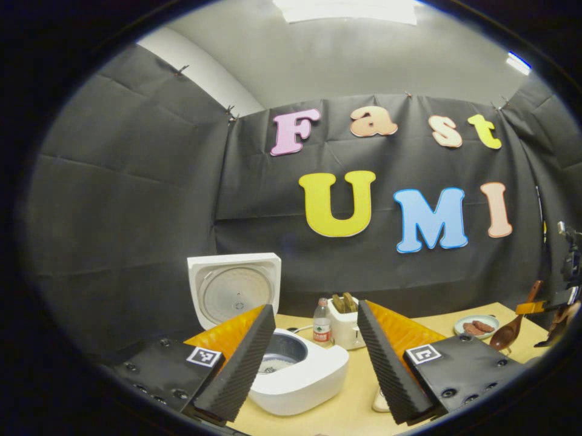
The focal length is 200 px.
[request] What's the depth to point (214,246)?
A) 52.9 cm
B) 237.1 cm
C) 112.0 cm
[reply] C
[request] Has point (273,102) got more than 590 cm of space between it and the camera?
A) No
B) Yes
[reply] A
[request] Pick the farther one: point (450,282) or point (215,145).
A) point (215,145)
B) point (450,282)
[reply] A
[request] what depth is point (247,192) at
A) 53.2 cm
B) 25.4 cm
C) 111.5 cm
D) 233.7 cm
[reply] C
